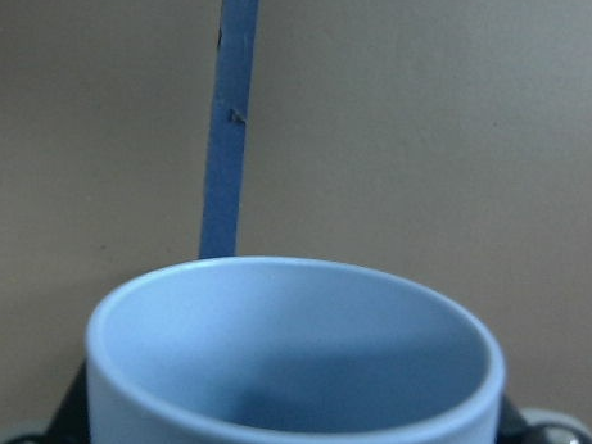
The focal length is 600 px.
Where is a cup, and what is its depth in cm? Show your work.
Position in the image: (227, 356)
Opposite edges: (87, 357), (501, 357)
Span in pixels = 501 - 87 = 414 px
True span ≈ 8.8 cm
Depth = focal length × true span / span in pixels = 600 × 8.8 / 414 = 12.8 cm
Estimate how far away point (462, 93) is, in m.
0.182
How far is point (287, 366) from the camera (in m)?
0.138
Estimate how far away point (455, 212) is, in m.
0.181
